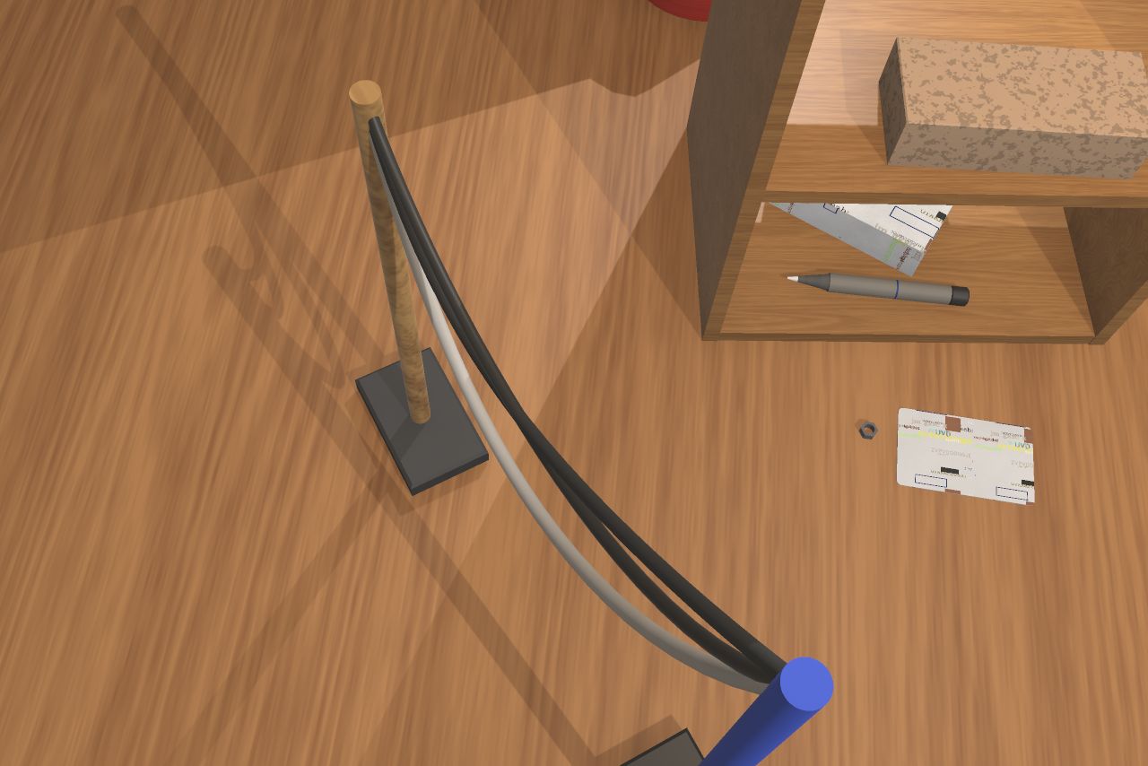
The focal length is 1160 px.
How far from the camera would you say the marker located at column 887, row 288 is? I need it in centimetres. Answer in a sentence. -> The marker located at column 887, row 288 has a depth from the camera of 76.0 cm.
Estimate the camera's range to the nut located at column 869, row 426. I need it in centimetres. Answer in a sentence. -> The z-distance from the camera to the nut located at column 869, row 426 is 73.5 cm.
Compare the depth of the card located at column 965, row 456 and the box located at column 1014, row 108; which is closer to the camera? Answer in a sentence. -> Comparing the card located at column 965, row 456 with the box located at column 1014, row 108, the nearer to the camera is the box.
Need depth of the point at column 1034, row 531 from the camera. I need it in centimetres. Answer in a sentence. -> Relative to the camera, the point at column 1034, row 531 sits at a depth of 71.0 cm.
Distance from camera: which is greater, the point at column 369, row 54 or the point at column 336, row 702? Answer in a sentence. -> Between the point at column 369, row 54 and the point at column 336, row 702, the greater distance from the camera belongs to the point at column 369, row 54.
